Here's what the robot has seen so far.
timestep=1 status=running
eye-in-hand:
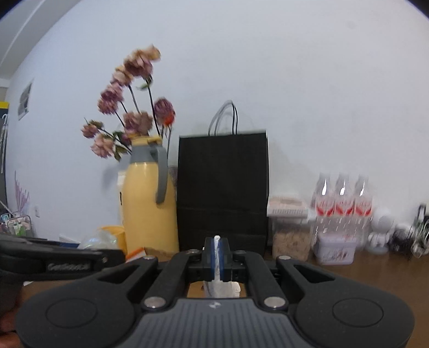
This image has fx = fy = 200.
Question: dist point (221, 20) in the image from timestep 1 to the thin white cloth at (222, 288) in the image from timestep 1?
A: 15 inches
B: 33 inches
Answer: B

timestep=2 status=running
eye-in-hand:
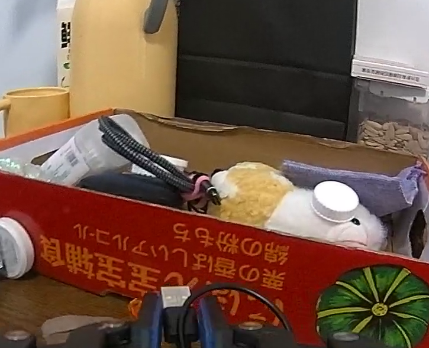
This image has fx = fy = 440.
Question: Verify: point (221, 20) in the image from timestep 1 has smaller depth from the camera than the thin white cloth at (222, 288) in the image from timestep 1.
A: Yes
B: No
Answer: B

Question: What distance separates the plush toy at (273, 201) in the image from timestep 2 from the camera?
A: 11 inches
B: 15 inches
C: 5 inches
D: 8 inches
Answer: A

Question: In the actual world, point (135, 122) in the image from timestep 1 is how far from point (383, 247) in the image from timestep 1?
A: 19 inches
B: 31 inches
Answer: B

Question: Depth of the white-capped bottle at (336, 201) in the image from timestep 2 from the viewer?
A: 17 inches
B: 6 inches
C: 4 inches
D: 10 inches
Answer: D

